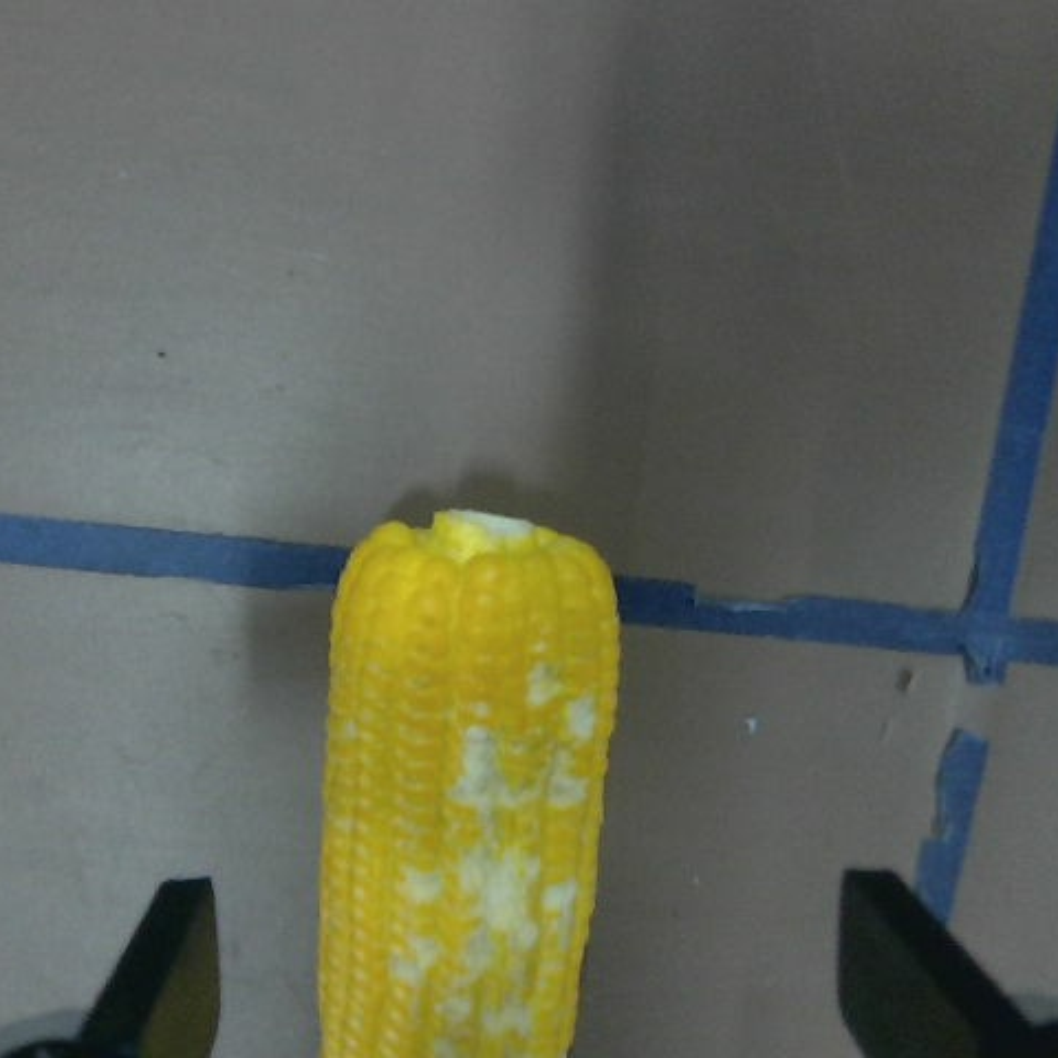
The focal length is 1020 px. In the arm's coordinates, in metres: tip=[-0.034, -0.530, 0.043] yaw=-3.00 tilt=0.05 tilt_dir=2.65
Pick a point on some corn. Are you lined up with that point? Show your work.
Corn: pixel (474, 633)
Going straight down, the gripper lands at: (514, 877)
Gap right in the image ~ -0.006 m
Gap up in the image ~ 0.041 m
Image right, in the arm's axes = (cos(yaw), sin(yaw)) = (cos(-3.00), sin(-3.00)) = (-0.990, -0.141)
Image up, in the arm's axes = (-sin(yaw), cos(yaw)) = (0.141, -0.990)
Move = gap right * image right + gap up * image up = -0.006 * (-0.990, -0.141) + 0.041 * (0.141, -0.990) = (0.012, -0.040) m
Target = tip + move = (-0.034, -0.530) + (0.012, -0.040) = (-0.022, -0.570) m
Distance to move = sqrt(0.012**2 + (-0.040)**2) = 0.042 m
Lined up (within 0.02 m)? 0.042 >= 0.02, so no
